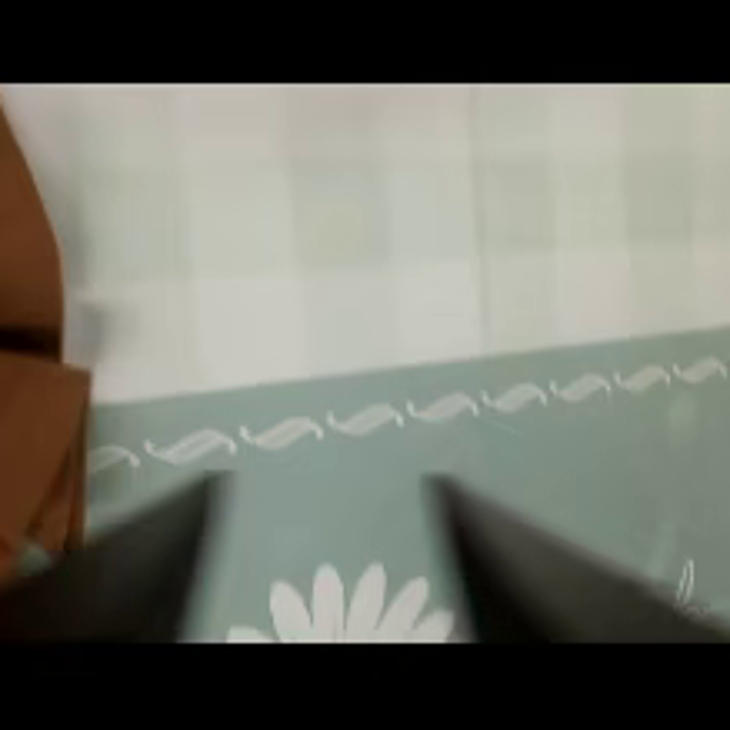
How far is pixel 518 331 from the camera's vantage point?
34.0 cm

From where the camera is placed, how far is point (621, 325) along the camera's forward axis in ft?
1.193

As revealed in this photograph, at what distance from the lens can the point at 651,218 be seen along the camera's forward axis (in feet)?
1.200

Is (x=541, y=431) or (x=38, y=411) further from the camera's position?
(x=541, y=431)

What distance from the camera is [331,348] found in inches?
12.01

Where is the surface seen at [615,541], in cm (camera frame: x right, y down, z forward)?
(11.5, 8.1, 37.2)

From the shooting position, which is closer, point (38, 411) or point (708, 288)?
point (38, 411)

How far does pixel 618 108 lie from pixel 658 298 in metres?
0.087

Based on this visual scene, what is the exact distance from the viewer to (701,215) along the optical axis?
0.378 metres

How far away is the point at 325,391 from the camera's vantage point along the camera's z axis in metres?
0.306

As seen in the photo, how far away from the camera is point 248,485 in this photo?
0.296 meters

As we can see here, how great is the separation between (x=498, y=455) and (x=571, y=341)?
0.060 metres

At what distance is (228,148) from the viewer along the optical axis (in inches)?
11.14

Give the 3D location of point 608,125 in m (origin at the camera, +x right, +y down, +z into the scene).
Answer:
(0.105, -0.104, 0.353)

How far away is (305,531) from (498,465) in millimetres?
90

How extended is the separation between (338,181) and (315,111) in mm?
27

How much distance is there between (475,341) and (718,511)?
0.165 m

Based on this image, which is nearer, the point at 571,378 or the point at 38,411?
the point at 38,411

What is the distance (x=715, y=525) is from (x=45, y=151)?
13.47 inches

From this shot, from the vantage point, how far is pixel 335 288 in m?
0.304

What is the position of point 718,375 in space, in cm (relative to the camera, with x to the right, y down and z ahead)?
(17.0, 0.5, 39.1)
